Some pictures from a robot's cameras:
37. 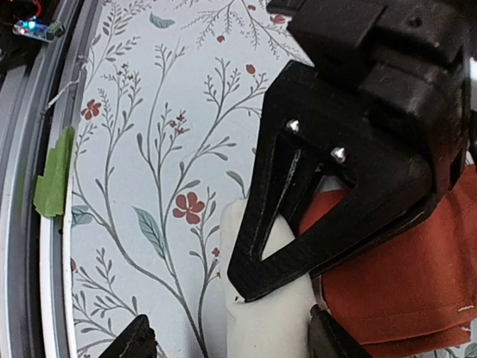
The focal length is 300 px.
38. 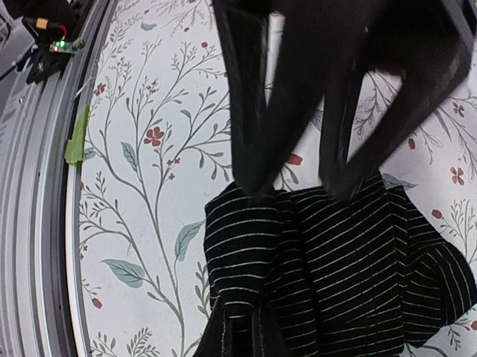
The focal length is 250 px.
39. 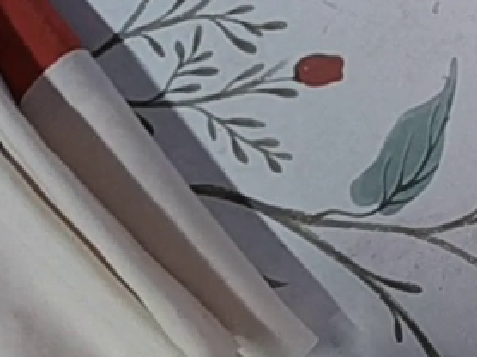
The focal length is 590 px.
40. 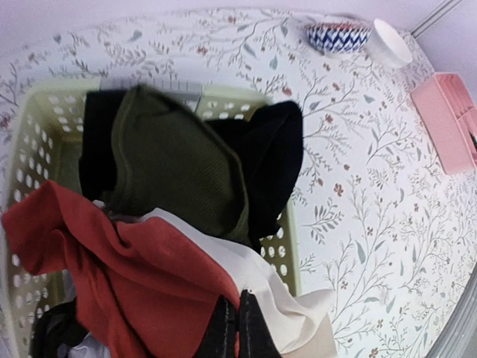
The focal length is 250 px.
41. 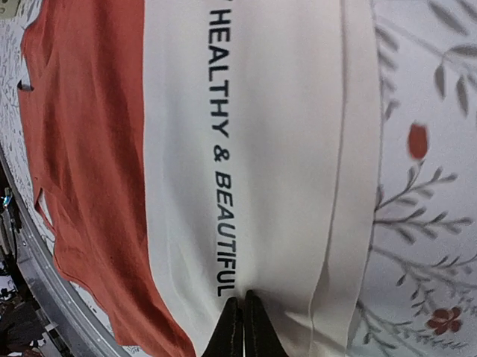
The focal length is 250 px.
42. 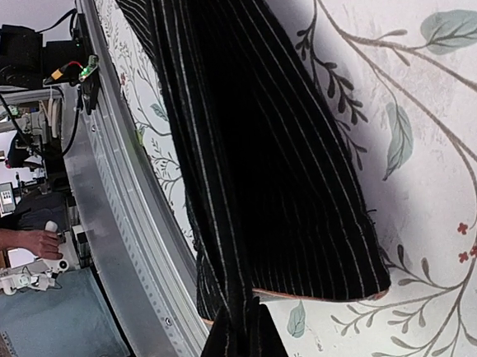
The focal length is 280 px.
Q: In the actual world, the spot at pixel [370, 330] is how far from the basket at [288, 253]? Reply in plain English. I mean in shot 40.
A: The distance is about 0.235 m.
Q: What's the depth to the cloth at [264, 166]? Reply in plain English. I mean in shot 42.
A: The cloth at [264, 166] sits about 0.117 m away.
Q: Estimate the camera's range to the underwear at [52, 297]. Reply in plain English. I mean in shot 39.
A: I'd say 0.118 m.
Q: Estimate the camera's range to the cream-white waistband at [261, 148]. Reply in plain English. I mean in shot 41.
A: Depth: 0.074 m.
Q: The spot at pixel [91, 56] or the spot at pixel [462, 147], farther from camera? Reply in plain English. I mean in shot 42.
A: The spot at pixel [91, 56] is deeper.
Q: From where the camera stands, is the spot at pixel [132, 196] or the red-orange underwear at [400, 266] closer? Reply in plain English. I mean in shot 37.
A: That would be the red-orange underwear at [400, 266].
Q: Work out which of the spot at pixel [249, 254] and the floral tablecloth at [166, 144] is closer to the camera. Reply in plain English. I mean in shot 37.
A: The spot at pixel [249, 254].
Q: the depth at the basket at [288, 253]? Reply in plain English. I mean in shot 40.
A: About 0.181 m from the camera.
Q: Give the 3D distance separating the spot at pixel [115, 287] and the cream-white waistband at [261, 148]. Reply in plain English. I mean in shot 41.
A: Looks like 0.129 m.
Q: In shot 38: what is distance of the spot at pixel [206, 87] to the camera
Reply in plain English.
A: It's roughly 0.181 m from the lens.
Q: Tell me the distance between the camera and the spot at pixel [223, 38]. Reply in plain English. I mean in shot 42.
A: 0.117 m, roughly.
